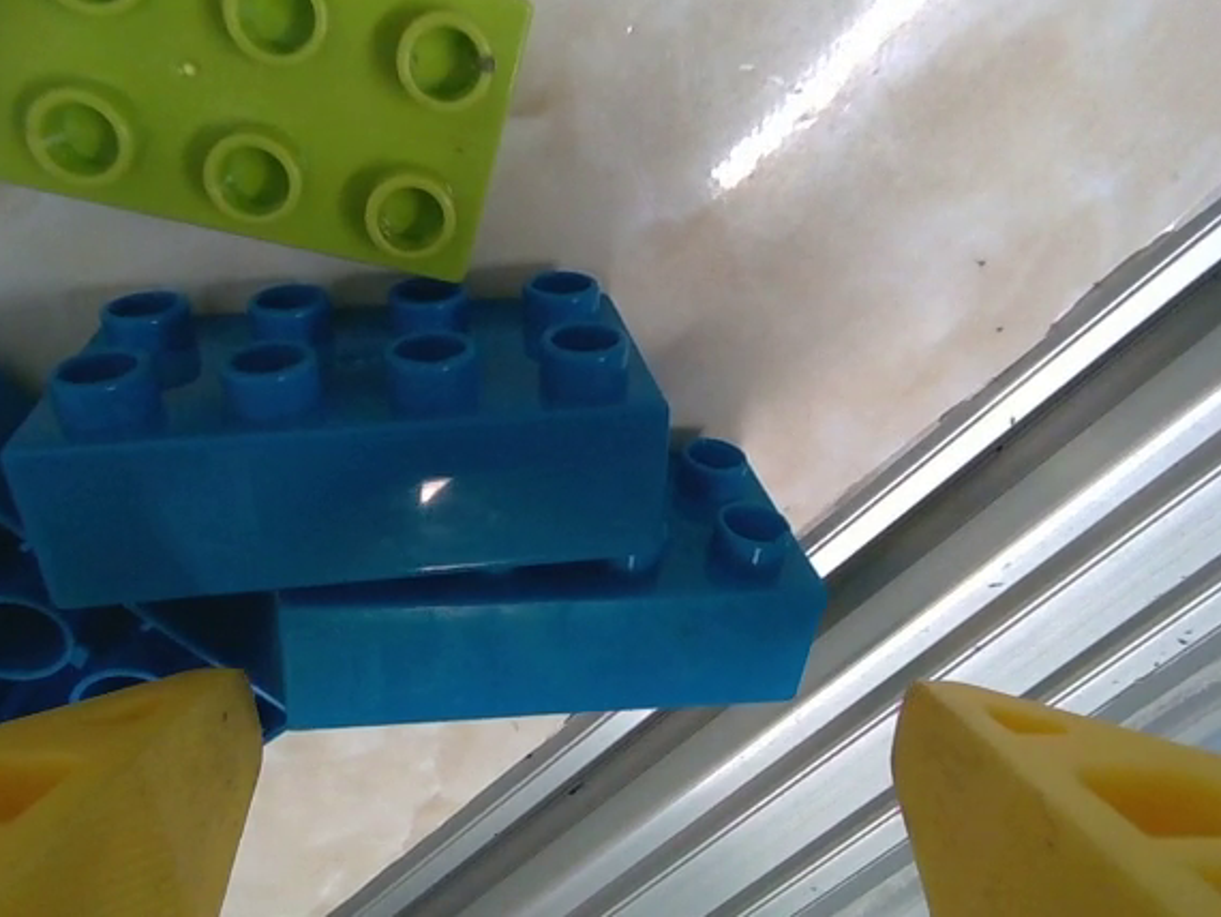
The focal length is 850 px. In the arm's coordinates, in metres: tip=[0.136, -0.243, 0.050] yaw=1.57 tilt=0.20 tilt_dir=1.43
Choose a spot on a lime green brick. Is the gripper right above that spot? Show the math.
Lime green brick: at (221, 58)
Spot straight below the gripper: (566, 666)
Offset right in the image ≈ -0.031 m
Offset up in the image ≈ 0.067 m
Image right, in the arm's axes = (cos(yaw), sin(yaw)) = (cos(1.57), sin(1.57)) = (0.001, 1.000)
Image up, in the arm's axes = (-sin(yaw), cos(yaw)) = (-1.000, 0.001)
Move = offset right × image right + offset up × image up = -0.031 × (0.001, 1.000) + 0.067 × (-1.000, 0.001) = (-0.067, -0.031) m
New position = tip + move = (0.136, -0.243) + (-0.067, -0.031) = (0.069, -0.274) m
Distance to move = √((-0.067)² + (-0.031)²) = 0.074 m
Lined up (within 0.02 m)? 0.074 ≥ 0.02, so no
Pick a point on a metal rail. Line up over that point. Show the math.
Metal rail: at (1102, 530)
Spot straight below the gripper: (566, 666)
Offset right in the image ≈ 0.106 m
Offset up in the image ≈ -0.017 m (measured parallel to the ground, though from here the point appears above the landing spot)
Image right, in the arm's axes = (cos(yaw), sin(yaw)) = (cos(1.57), sin(1.57)) = (0.001, 1.000)
Image up, in the arm's axes = (-sin(yaw), cos(yaw)) = (-1.000, 0.001)
Move = offset right × image right + offset up × image up = 0.106 × (0.001, 1.000) + (-0.017) × (-1.000, 0.001) = (0.017, 0.106) m
New position = tip + move = (0.136, -0.243) + (0.017, 0.106) = (0.153, -0.137) m
Distance to move = √(0.017² + 0.106²) = 0.107 m
Lined up before the move (within 0.02 m)? 0.107 ≥ 0.02, so no
